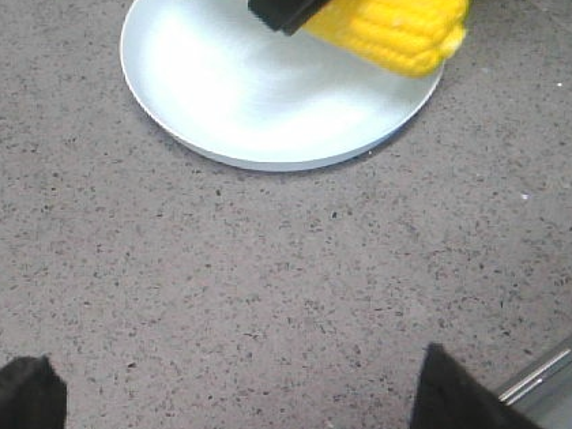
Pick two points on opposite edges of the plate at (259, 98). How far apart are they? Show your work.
Real size ≈ 16.6 cm
Opposite edges: (123, 26), (386, 138)
Size in the image = √((386 - 123)² + (138 - 26)²) = 286 px
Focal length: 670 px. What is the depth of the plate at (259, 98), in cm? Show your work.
Distance = focal length · real size / size in the image = 670 · 16.6 / 286 = 38.9 cm
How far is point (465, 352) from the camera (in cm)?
30.0
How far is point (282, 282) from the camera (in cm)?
32.3
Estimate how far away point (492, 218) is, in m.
0.34
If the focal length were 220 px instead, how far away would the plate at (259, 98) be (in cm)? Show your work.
Distance = focal length · real size / size in the image = 220 · 16.6 / 286 = 12.8 cm
